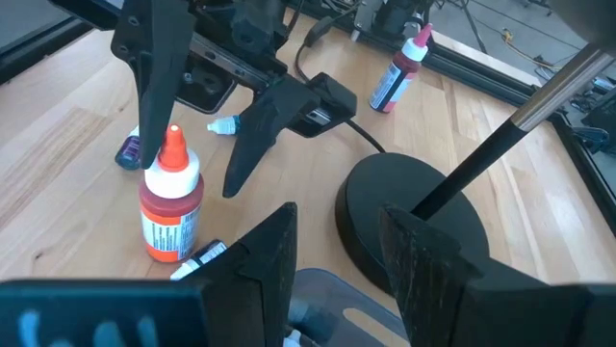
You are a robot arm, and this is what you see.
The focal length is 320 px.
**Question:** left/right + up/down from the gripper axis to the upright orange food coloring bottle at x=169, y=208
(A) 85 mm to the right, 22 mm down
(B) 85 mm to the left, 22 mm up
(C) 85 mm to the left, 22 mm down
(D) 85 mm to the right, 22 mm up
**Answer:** C

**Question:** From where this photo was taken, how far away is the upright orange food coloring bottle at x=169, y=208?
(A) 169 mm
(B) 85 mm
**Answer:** A

